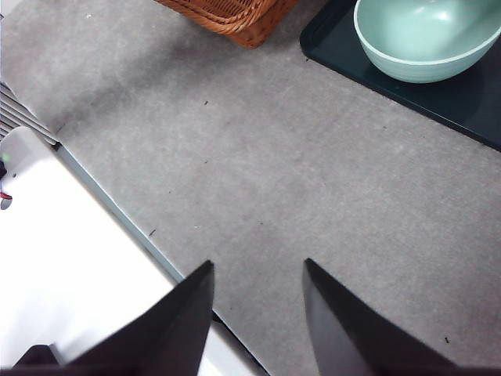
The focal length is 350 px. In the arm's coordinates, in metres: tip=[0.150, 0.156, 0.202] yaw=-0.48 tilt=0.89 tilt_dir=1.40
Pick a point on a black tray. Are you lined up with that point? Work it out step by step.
Black tray: at (463, 102)
Where the gripper would land if lowered vertically: (337, 323)
Error right in the picture ≈ 0.125 m
Error up in the picture ≈ 0.177 m
Picture right, in the arm's axes = (cos(yaw), sin(yaw)) = (cos(-0.48), sin(-0.48)) = (0.887, -0.462)
Picture up, in the arm's axes = (-sin(yaw), cos(yaw)) = (0.462, 0.887)
Move = error right × picture right + error up × picture up = 0.125 × (0.887, -0.462) + 0.177 × (0.462, 0.887) = (0.193, 0.099) m
Target = tip + move = (0.150, 0.156) + (0.193, 0.099) = (0.343, 0.255) m
Distance to move = √(0.193² + 0.099²) = 0.217 m
Lined up (within 0.02 m)? 0.217 ≥ 0.02, so no
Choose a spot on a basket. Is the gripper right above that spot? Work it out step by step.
Basket: at (246, 21)
Where the gripper would land if lowered vertically: (337, 323)
Error right in the picture ≈ -0.052 m
Error up in the picture ≈ 0.272 m
Picture right, in the arm's axes = (cos(yaw), sin(yaw)) = (cos(-0.48), sin(-0.48)) = (0.887, -0.462)
Picture up, in the arm's axes = (-sin(yaw), cos(yaw)) = (0.462, 0.887)
Move = error right × picture right + error up × picture up = -0.052 × (0.887, -0.462) + 0.272 × (0.462, 0.887) = (0.080, 0.265) m
Target = tip + move = (0.150, 0.156) + (0.080, 0.265) = (0.230, 0.421) m
Distance to move = √(0.080² + 0.265²) = 0.277 m
Lined up (within 0.02 m)? 0.277 ≥ 0.02, so no
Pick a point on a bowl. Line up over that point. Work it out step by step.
Bowl: at (418, 41)
Where the gripper would land if lowered vertically: (337, 323)
Error right in the picture ≈ 0.103 m
Error up in the picture ≈ 0.254 m
Picture right, in the arm's axes = (cos(yaw), sin(yaw)) = (cos(-0.48), sin(-0.48)) = (0.887, -0.462)
Picture up, in the arm's axes = (-sin(yaw), cos(yaw)) = (0.462, 0.887)
Move = error right × picture right + error up × picture up = 0.103 × (0.887, -0.462) + 0.254 × (0.462, 0.887) = (0.209, 0.178) m
Target = tip + move = (0.150, 0.156) + (0.209, 0.178) = (0.359, 0.334) m
Distance to move = √(0.209² + 0.178²) = 0.275 m
Lined up already (within 0.02 m)? 0.275 ≥ 0.02, so no
